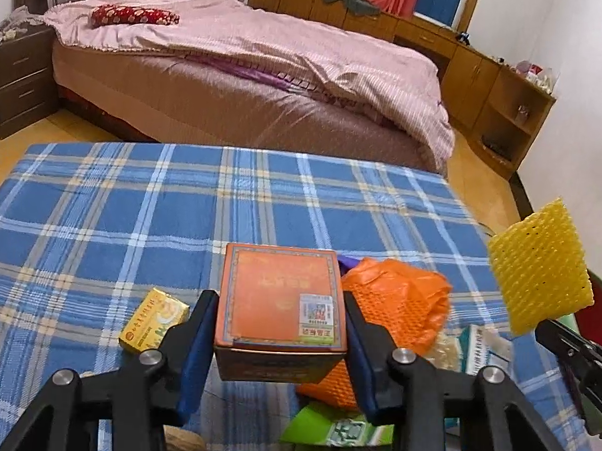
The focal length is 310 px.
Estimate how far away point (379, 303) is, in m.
0.162
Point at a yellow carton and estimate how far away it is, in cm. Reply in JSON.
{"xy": [160, 311], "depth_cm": 16.8}
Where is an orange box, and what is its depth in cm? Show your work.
Pixel: (280, 327)
Opposite edges: (218, 311), (345, 316)
Span in pixels = √((345 − 218)² + (316 − 311)²) = 127 px
True span ≈ 4.2 cm
Distance from the camera = focal length × true span ÷ span in pixels = 310 × 4.2 ÷ 127 = 10.3 cm
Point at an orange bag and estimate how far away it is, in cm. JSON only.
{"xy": [403, 298], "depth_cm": 16.0}
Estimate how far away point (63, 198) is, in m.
0.236
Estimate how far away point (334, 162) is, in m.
0.372
